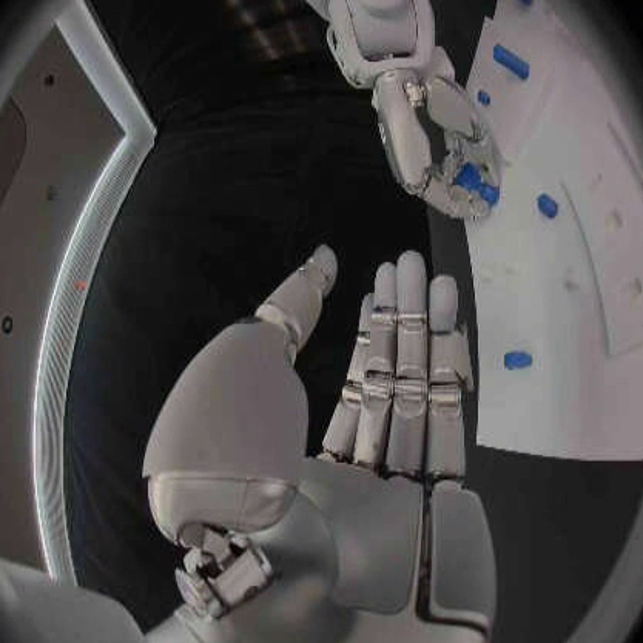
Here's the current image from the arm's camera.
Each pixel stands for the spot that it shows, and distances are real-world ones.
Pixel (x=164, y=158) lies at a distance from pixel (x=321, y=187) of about 125.0cm.
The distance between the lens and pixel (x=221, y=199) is 87.4cm.
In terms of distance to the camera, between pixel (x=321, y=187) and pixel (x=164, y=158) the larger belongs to pixel (x=164, y=158).
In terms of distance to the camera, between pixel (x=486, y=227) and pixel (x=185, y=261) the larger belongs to pixel (x=185, y=261).
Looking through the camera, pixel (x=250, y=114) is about 105.2cm away.
